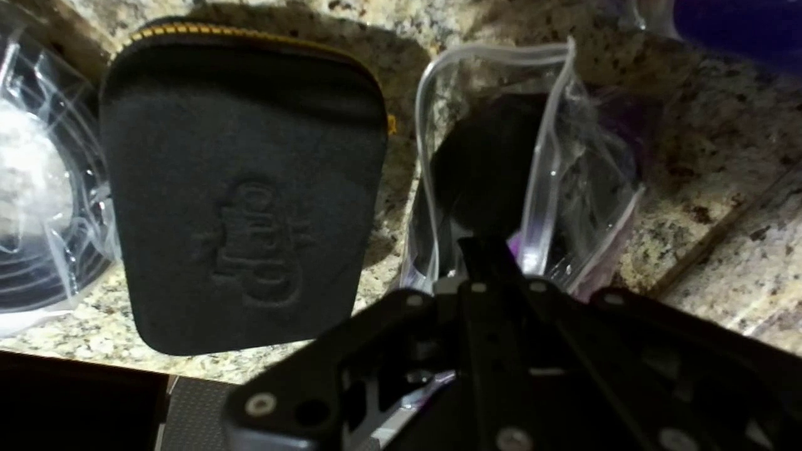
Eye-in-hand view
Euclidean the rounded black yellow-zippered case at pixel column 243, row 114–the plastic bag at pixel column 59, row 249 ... 9.8 cm
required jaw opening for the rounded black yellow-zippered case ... 8.9 cm
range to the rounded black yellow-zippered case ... 14.8 cm
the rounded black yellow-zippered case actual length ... 13.1 cm
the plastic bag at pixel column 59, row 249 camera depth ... 17.9 cm
